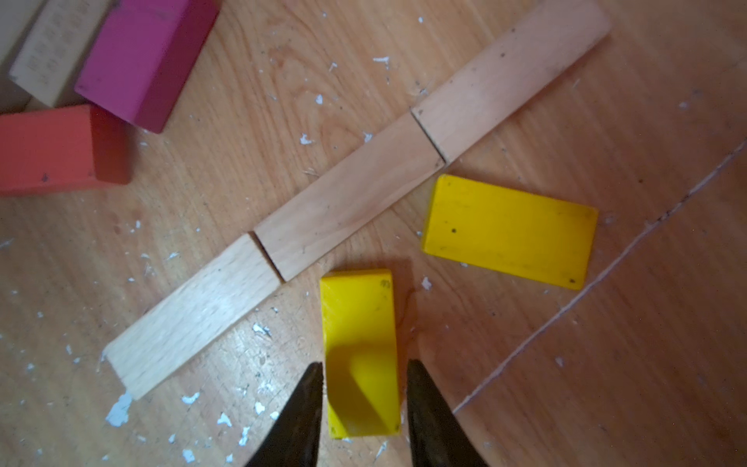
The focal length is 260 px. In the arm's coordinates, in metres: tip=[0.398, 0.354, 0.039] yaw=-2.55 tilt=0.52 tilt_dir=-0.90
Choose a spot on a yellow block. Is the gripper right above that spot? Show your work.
Yellow block: at (494, 227)
Spot straight below the gripper: (367, 376)
Error right in the picture ≈ 0.048 m
Error up in the picture ≈ 0.051 m
Picture right, in the arm's axes = (cos(yaw), sin(yaw)) = (cos(-2.55), sin(-2.55)) = (-0.830, -0.558)
Picture up, in the arm's axes = (-sin(yaw), cos(yaw)) = (0.558, -0.830)
Move = error right * picture right + error up * picture up = 0.048 * (-0.830, -0.558) + 0.051 * (0.558, -0.830) = (-0.011, -0.069) m
Target = tip + move = (0.398, 0.354) + (-0.011, -0.069) = (0.387, 0.285) m
Length of the move = sqrt((-0.011)^2 + (-0.069)^2) = 0.070 m
Lined up (within 0.02 m)? 0.070 >= 0.02, so no
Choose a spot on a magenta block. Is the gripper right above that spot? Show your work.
Magenta block: at (151, 37)
Spot straight below the gripper: (367, 376)
Error right in the picture ≈ -0.091 m
Error up in the picture ≈ 0.125 m
Picture right, in the arm's axes = (cos(yaw), sin(yaw)) = (cos(-2.55), sin(-2.55)) = (-0.830, -0.558)
Picture up, in the arm's axes = (-sin(yaw), cos(yaw)) = (0.558, -0.830)
Move = error right * picture right + error up * picture up = -0.091 * (-0.830, -0.558) + 0.125 * (0.558, -0.830) = (0.145, -0.053) m
Target = tip + move = (0.398, 0.354) + (0.145, -0.053) = (0.543, 0.301) m
Length of the move = sqrt(0.145^2 + (-0.053)^2) = 0.154 m
Lined up (within 0.02 m)? 0.154 >= 0.02, so no
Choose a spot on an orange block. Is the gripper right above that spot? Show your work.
Orange block: at (63, 148)
Spot straight below the gripper: (367, 376)
Error right in the picture ≈ -0.127 m
Error up in the picture ≈ 0.082 m
Picture right, in the arm's axes = (cos(yaw), sin(yaw)) = (cos(-2.55), sin(-2.55)) = (-0.830, -0.558)
Picture up, in the arm's axes = (-sin(yaw), cos(yaw)) = (0.558, -0.830)
Move = error right * picture right + error up * picture up = -0.127 * (-0.830, -0.558) + 0.082 * (0.558, -0.830) = (0.151, 0.003) m
Target = tip + move = (0.398, 0.354) + (0.151, 0.003) = (0.549, 0.357) m
Length of the move = sqrt(0.151^2 + 0.003^2) = 0.151 m
Lined up (within 0.02 m)? 0.151 >= 0.02, so no
